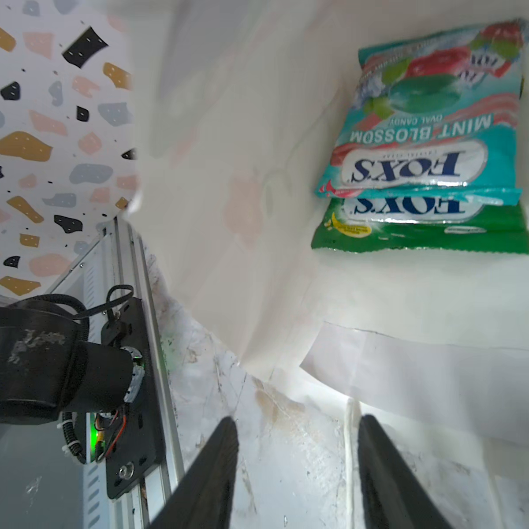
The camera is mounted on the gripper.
In standard image coordinates, where y grows downward, which of the teal packet at x=426, y=115 or the green packet at x=421, y=232 has the larger y value?

the green packet

Is the gripper's right side, from the camera's view, the side facing the teal packet at x=426, y=115?

yes

To get the teal packet at x=426, y=115 closer to the gripper, should someone slide it left or right in the camera image?

left

